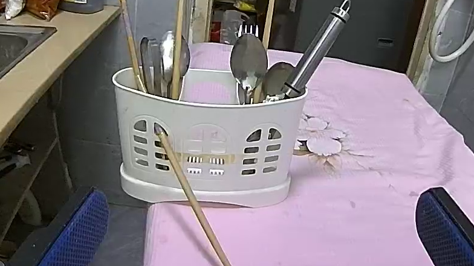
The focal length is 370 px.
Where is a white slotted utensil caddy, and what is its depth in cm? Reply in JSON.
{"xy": [233, 149], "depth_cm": 34.5}
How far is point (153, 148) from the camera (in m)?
0.340
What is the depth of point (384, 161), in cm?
49.0
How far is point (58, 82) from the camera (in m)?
0.905
